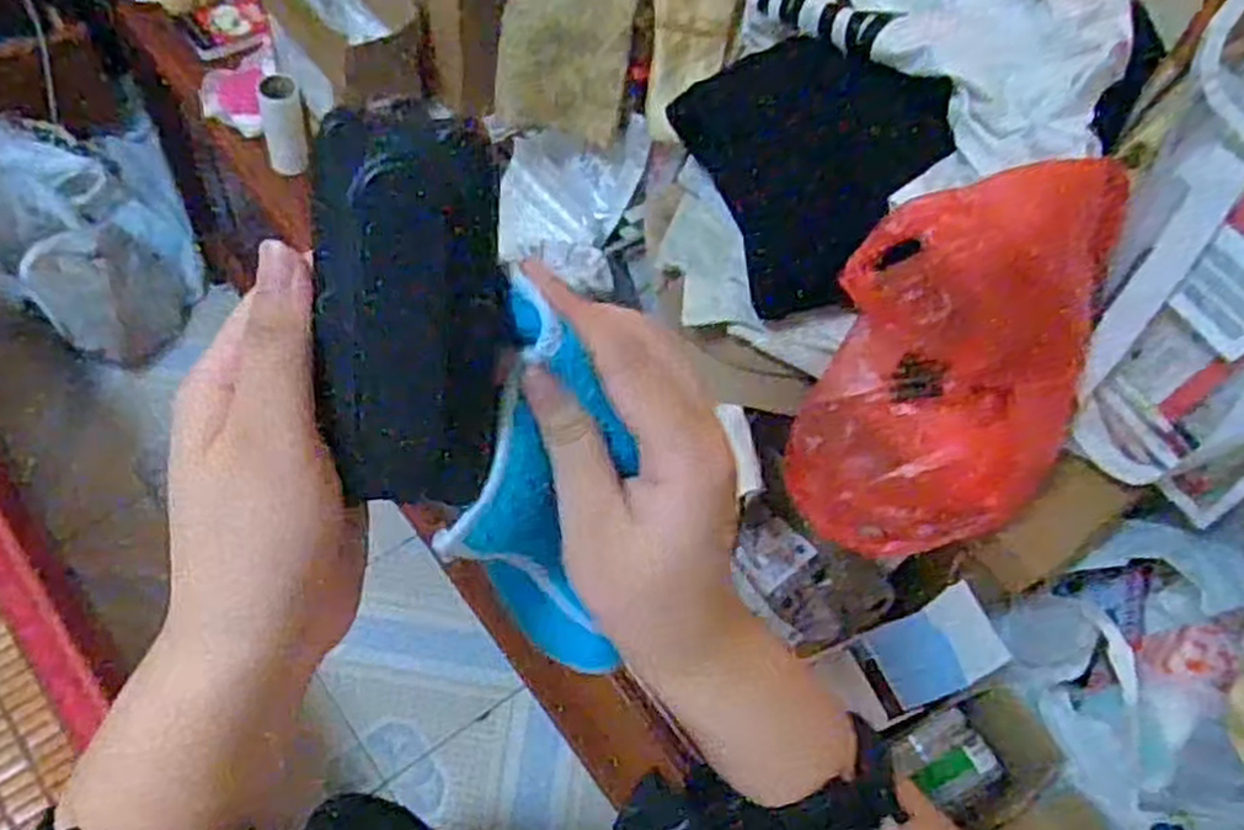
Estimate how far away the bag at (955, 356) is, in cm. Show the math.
Opposite edges: (1020, 165), (889, 560)
True span ≈ 29.7 cm
Span in the image = sqrt((1020 - 889)^2 + (560 - 165)^2) = 416 px
Focal length ≈ 920 px
Depth = focal length * true span / span in the image = 920 * 29.7 / 416 = 65.7 cm
